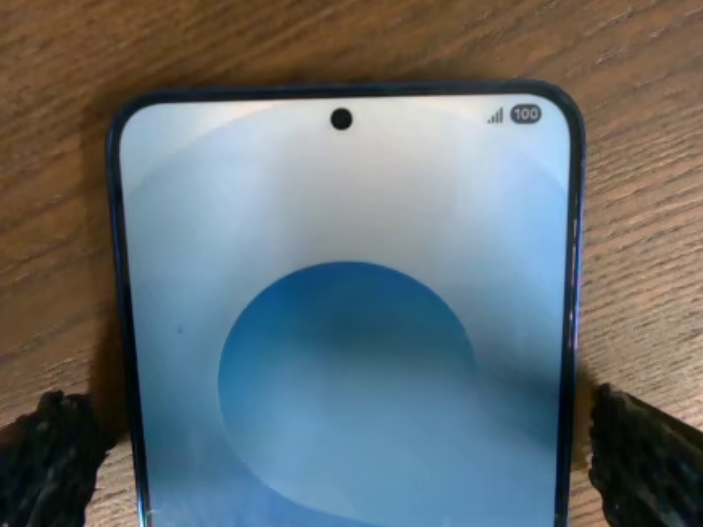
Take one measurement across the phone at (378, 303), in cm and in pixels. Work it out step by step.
True size ≈ 7.9 cm
Edges: (120, 303), (578, 303)
Apparent size = 578 - 120 = 458 px
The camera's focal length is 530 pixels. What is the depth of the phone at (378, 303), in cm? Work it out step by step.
Distance = focal length × true size / apparent size = 530 × 7.9 / 458 = 9.1 cm
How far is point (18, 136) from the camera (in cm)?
9.5
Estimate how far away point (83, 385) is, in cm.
10.1
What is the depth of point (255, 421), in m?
0.092
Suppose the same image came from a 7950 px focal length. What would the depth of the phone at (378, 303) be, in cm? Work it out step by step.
Distance = focal length × true size / apparent size = 7950 × 7.9 / 458 = 137.1 cm
